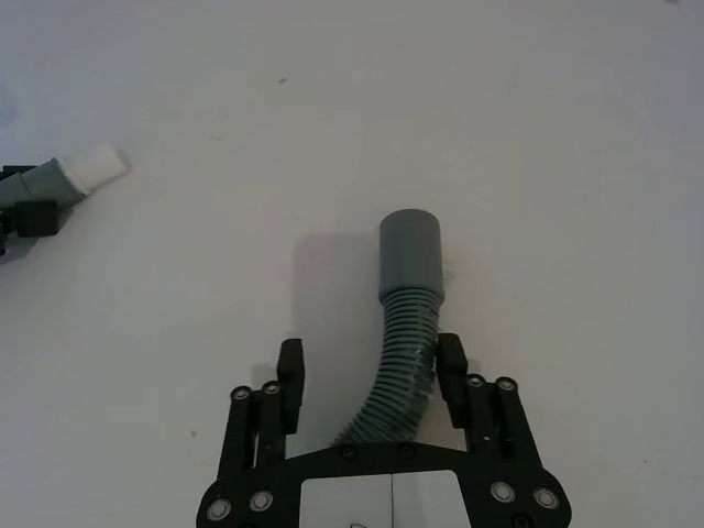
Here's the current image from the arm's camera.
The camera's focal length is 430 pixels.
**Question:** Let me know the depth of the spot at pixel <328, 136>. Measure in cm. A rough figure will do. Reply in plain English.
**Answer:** I'd estimate 25 cm.

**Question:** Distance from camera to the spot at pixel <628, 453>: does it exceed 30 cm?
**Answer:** no

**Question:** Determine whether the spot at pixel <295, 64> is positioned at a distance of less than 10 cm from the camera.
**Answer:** no

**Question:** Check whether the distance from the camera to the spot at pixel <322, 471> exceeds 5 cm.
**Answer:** yes

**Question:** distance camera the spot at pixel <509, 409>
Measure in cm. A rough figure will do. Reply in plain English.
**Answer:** Looks like 14 cm.

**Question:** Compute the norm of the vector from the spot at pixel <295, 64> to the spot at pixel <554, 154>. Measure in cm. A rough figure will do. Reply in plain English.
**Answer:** Straight line: 17 cm.

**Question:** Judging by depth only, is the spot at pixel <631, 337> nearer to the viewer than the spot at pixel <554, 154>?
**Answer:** yes

